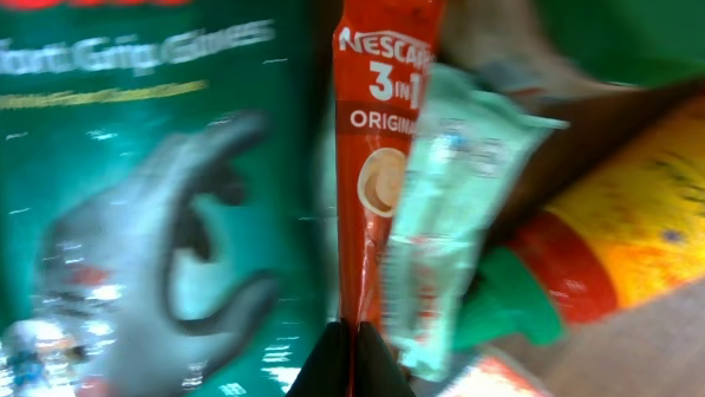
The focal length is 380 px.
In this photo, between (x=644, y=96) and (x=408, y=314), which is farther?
(x=644, y=96)

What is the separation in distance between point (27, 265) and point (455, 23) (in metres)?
0.175

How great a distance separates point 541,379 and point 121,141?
0.682ft

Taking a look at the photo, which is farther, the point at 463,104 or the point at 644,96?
the point at 644,96

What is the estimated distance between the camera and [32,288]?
12.9 centimetres

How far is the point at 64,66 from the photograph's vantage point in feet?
0.399

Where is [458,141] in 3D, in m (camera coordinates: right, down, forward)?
(0.038, -0.020, 0.135)

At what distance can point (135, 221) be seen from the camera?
5.11 inches

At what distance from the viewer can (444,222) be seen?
0.140 meters

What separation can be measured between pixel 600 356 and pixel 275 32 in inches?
8.15

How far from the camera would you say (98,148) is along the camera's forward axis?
0.126 m

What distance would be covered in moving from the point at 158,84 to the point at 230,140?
0.101ft

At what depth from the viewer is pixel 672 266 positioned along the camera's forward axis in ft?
0.421

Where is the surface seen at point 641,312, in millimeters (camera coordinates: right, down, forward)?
(142, 56, 187)

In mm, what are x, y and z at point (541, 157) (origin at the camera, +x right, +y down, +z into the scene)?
(78, -17, 158)

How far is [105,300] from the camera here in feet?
0.434

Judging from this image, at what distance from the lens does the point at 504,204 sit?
0.157m

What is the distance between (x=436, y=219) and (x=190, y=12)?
0.108m

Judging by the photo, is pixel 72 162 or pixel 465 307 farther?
pixel 465 307

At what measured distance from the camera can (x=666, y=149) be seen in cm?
13.8

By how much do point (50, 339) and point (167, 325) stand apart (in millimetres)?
43
